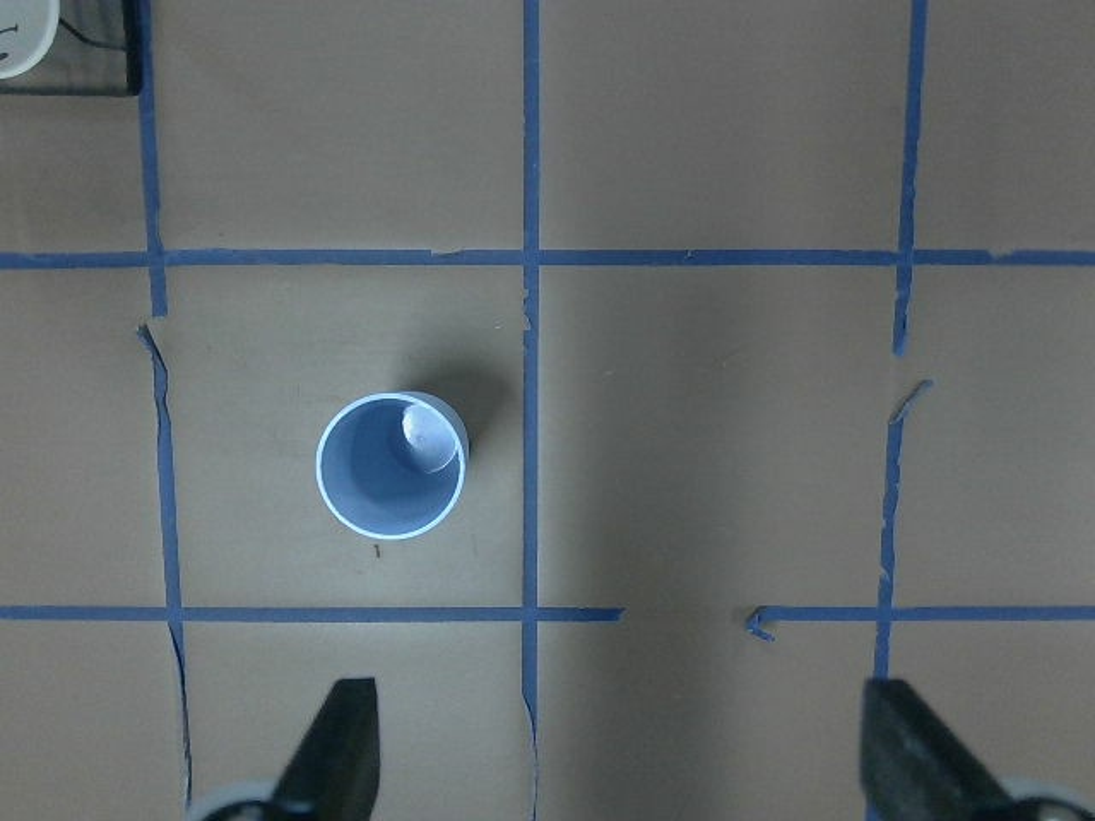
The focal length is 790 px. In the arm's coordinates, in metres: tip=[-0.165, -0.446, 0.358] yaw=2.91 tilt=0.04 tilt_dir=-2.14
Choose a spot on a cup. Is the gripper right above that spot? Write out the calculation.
Cup: pixel (394, 448)
Spot straight below the gripper: (568, 460)
Offset right in the image ≈ -0.114 m
Offset up in the image ≈ 0.010 m
Image right, in the arm's axes = (cos(yaw), sin(yaw)) = (cos(2.91), sin(2.91)) = (-0.973, 0.230)
Image up, in the arm's axes = (-sin(yaw), cos(yaw)) = (-0.230, -0.973)
Move = offset right · image right + offset up · image up = -0.114 · (-0.973, 0.230) + 0.010 · (-0.230, -0.973) = (0.109, -0.036) m
Goal = tip + move = (-0.165, -0.446) + (0.109, -0.036) = (-0.056, -0.482) m
Distance to move = √(0.109² + (-0.036)²) = 0.115 m
Lined up (within 0.02 m)? 0.115 ≥ 0.02, so no
